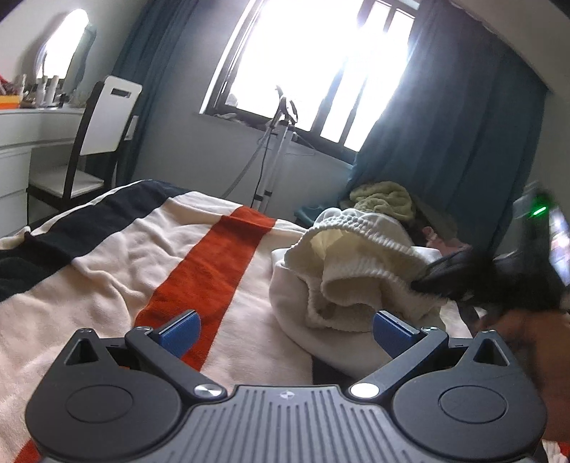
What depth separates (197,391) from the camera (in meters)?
0.058

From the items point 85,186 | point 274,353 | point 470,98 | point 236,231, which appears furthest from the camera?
point 470,98

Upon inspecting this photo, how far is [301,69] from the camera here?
166.9cm

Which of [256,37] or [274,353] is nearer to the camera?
[274,353]

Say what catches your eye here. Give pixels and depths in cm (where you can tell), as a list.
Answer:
- garment steamer stand (281, 142): 150.2 cm
- striped blanket (141, 257): 32.7 cm
- white dresser (19, 135)
- white chair (105, 124): 99.1 cm
- cream sweatshirt (357, 271)

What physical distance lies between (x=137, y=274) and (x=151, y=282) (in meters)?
0.024

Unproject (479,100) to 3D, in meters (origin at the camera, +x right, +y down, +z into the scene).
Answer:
(1.474, -1.036, 1.476)

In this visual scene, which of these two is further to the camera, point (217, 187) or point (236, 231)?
point (217, 187)

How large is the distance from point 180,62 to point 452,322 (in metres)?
2.095

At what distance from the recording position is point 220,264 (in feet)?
1.264

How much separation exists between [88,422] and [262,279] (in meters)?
0.363

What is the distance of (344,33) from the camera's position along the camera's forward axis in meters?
1.568

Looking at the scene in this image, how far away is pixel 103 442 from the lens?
3.2cm

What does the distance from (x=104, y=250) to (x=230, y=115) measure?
1.611 m

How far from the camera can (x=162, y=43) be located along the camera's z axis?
1.404m

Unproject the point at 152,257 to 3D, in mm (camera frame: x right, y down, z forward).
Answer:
(-180, 33, 334)

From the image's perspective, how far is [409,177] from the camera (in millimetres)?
1622

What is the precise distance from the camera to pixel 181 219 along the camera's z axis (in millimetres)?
463
